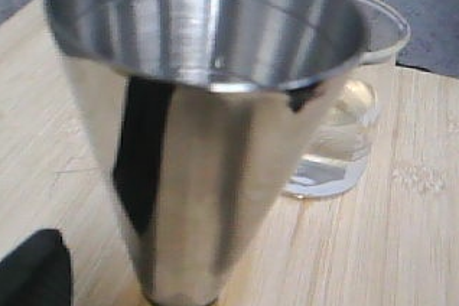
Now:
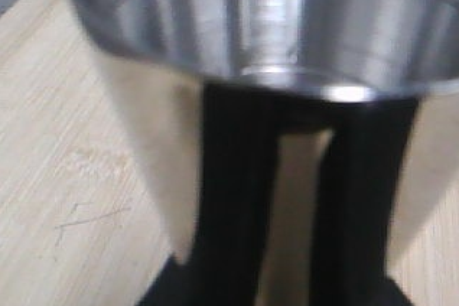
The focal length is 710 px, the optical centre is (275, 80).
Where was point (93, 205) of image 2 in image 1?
[84, 160]
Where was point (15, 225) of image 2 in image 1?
[20, 168]
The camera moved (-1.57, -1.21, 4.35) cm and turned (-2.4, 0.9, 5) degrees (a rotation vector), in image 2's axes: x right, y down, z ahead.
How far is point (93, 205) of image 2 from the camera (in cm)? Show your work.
Same point in image 1: (84, 160)
Lens distortion: small
Without the rotation = (84, 160) rotated by (2.4, -0.9, -5) degrees = (79, 147)
Parallax in y = 147 - 205 = -58 px
Pixels from centre = 147 - 80 = 67 px
Depth = (focal length × move down - pixels from centre × move ahead) / parallax = (710 × (-1.21) - 67 × 4.35) / (-58) = (-859.1 - 291.45) / (-58) = -1150.55 / (-58) = 19.8 cm
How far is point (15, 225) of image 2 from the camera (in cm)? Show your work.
Same point in image 1: (20, 168)
Lens distortion: small
Without the rotation = (20, 168) rotated by (2.4, -0.9, -5) degrees = (16, 161)
Parallax in y = 161 - 225 = -64 px
Pixels from centre = 161 - 80 = 81 px
Depth = (focal length × move down - pixels from centre × move ahead) / parallax = (710 × (-1.21) - 81 × 4.35) / (-64) = (-859.1 - 352.35) / (-64) = -1211.45 / (-64) = 18.9 cm
